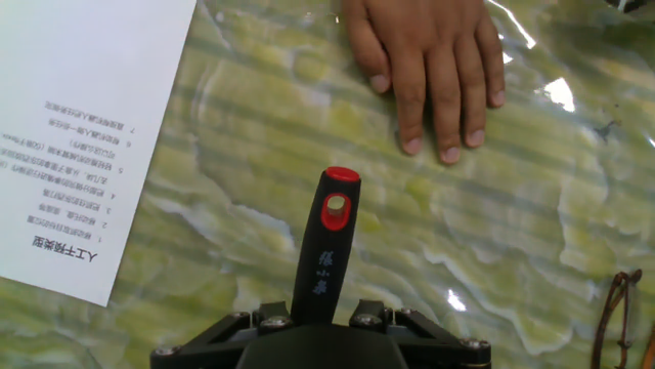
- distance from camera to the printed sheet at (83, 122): 361 mm
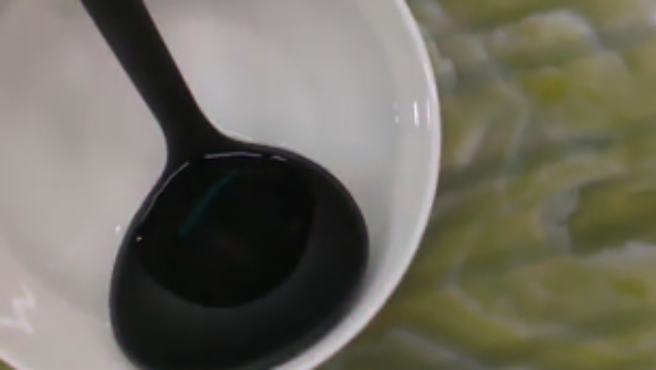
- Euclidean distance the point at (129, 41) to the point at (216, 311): 105 mm
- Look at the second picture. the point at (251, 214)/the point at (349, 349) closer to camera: the point at (251, 214)
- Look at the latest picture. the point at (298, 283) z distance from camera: 359 mm
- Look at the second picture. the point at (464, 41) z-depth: 400 mm
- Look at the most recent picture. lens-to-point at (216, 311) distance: 365 mm
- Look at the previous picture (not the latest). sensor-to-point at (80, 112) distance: 361 mm
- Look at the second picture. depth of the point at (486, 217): 410 mm
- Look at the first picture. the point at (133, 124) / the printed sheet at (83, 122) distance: 38 mm
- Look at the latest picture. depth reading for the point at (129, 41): 331 mm
